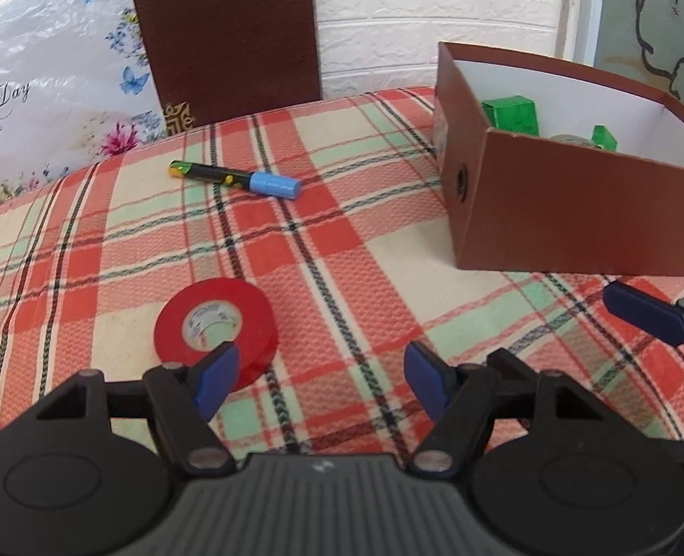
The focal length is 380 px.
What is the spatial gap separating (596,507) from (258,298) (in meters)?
0.202

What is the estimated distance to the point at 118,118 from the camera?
1.244 ft

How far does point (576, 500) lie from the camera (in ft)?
0.153

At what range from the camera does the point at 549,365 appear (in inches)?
7.64

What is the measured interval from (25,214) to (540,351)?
0.506 metres

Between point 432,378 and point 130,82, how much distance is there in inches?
17.75

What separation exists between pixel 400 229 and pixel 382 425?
0.149 metres

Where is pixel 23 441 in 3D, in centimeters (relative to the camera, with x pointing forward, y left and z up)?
(5.1, 6.3, -3.4)

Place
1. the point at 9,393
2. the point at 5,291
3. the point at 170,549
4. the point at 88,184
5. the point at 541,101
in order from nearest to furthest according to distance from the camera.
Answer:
1. the point at 170,549
2. the point at 9,393
3. the point at 5,291
4. the point at 541,101
5. the point at 88,184

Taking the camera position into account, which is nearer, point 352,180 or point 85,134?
point 352,180

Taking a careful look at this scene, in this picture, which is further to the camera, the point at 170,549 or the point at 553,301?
the point at 553,301

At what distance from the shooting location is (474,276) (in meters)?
0.249

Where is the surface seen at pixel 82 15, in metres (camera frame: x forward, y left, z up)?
(0.274, 0.289, 0.292)

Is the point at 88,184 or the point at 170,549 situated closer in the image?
the point at 170,549

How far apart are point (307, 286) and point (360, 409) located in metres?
0.091

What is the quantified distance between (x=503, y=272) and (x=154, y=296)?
0.245m

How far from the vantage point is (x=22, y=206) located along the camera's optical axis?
0.332m

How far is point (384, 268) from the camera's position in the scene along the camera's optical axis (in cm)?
25.7

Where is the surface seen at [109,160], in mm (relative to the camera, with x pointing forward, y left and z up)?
(378, 278, 139)

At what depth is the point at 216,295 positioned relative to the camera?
223 millimetres

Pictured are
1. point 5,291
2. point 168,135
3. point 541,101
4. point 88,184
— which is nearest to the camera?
point 5,291

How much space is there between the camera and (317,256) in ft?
0.878

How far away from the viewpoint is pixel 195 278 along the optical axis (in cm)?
25.5
